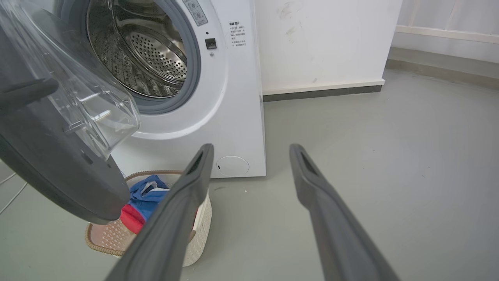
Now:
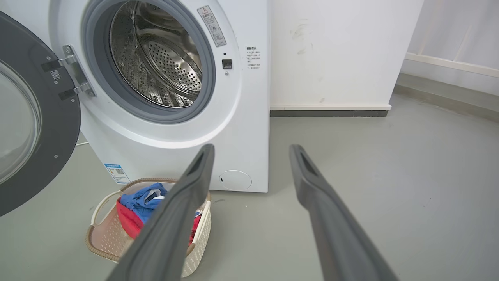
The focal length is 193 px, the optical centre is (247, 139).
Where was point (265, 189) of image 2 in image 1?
[263, 173]
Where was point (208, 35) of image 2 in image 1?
[188, 13]
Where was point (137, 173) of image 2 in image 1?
[132, 166]
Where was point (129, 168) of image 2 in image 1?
[123, 162]
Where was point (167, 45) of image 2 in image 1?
[150, 34]
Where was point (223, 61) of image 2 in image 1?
[207, 40]
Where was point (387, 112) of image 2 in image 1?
[381, 87]
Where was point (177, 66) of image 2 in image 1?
[162, 56]
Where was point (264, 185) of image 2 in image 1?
[263, 169]
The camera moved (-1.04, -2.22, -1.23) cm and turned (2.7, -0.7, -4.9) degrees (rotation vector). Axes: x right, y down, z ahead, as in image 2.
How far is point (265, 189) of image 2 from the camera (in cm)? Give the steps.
Same point in image 1: (263, 173)
Lens distortion: small
Without the rotation = (263, 173) rotated by (-2.7, 0.7, 4.9) degrees = (262, 184)
Parallax in y = 184 - 189 = -5 px, too small to triangulate
Estimated depth ≈ 68.0 cm
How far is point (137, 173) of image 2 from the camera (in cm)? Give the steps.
Same point in image 1: (132, 166)
Lens distortion: small
Without the rotation = (132, 166) rotated by (-2.7, 0.7, 4.9) degrees = (132, 165)
Parallax in y = 165 - 173 = -8 px, too small to triangulate
Estimated depth ≈ 69.8 cm
